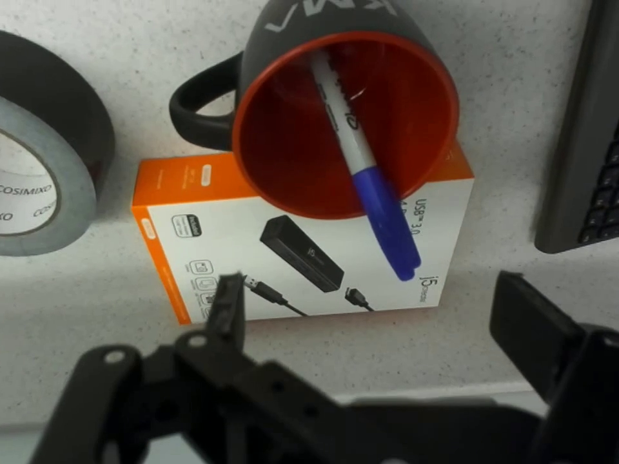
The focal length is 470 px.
[request] What's the depth to point (34, 394)? Reply in plain English.
[reply] In camera coordinates, point (34, 394) has a depth of 34.0 cm.
[request] Does point (419, 322) or point (84, 153) sit farther from the camera? Reply in plain English.
[reply] Given point (419, 322) and point (84, 153), the farther one from the lens is point (419, 322).
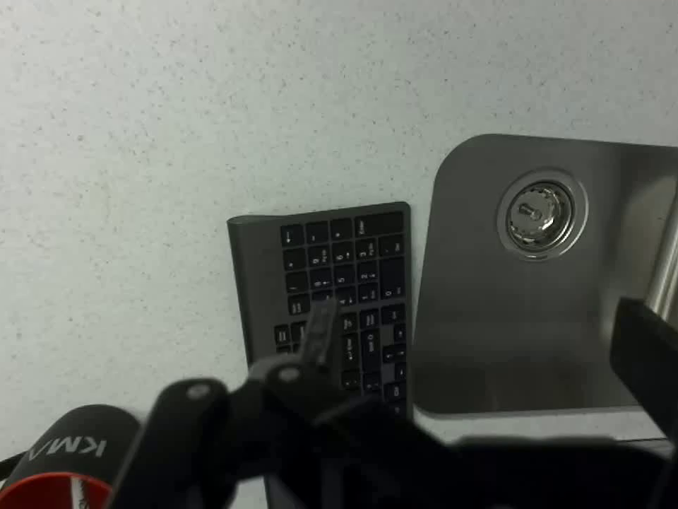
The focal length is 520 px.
[request] What's the depth to point (513, 252)? Reply in plain English.
[reply] In camera coordinates, point (513, 252) has a depth of 42.5 cm.
[request] Does point (592, 431) or point (272, 66) sit farther from the camera? Reply in plain English.
[reply] Given point (592, 431) and point (272, 66), the farther one from the lens is point (592, 431).
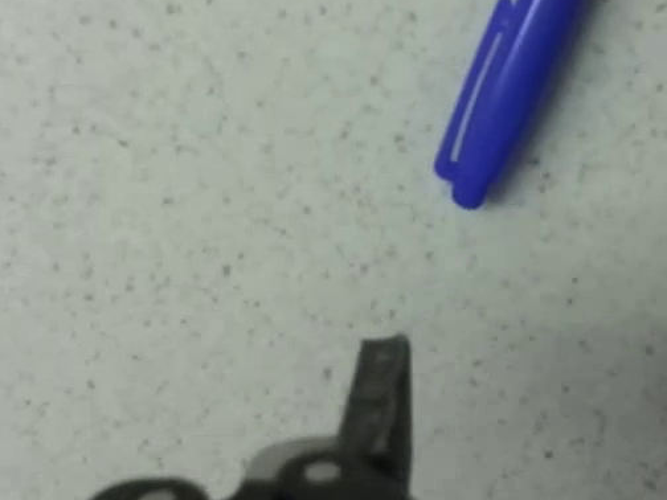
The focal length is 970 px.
[request] What's the depth to point (17, 254)? Reply in plain English.
[reply] In camera coordinates, point (17, 254) has a depth of 25.2 cm.
[request] Does point (241, 369) or point (283, 40) sit farther from the camera? Reply in plain English.
[reply] Given point (241, 369) and point (283, 40), the farther one from the lens is point (241, 369).
